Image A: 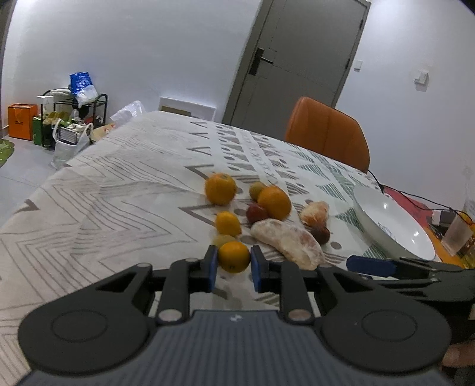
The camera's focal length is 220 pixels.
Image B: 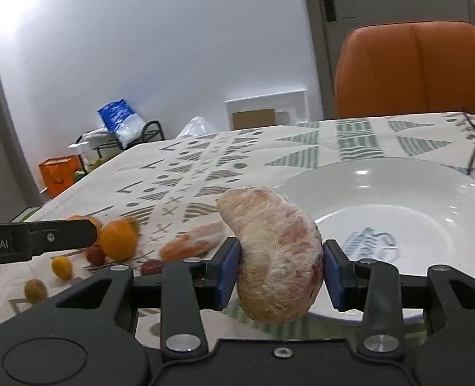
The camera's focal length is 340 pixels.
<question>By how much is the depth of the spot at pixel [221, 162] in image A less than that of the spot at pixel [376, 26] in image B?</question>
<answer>375 mm.</answer>
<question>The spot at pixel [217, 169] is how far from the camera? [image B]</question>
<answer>481 mm.</answer>
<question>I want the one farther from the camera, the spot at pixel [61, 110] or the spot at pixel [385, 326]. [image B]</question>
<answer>The spot at pixel [61, 110].</answer>
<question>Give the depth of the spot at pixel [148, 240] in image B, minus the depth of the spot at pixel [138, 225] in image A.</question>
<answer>171 mm.</answer>
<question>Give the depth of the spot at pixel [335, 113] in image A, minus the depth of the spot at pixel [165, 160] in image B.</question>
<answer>303 mm.</answer>
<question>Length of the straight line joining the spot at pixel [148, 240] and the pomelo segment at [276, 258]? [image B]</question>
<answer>265 mm.</answer>
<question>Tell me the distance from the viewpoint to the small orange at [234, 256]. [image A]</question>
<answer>134 mm.</answer>
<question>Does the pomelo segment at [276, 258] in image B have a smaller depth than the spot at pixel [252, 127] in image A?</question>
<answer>Yes.</answer>
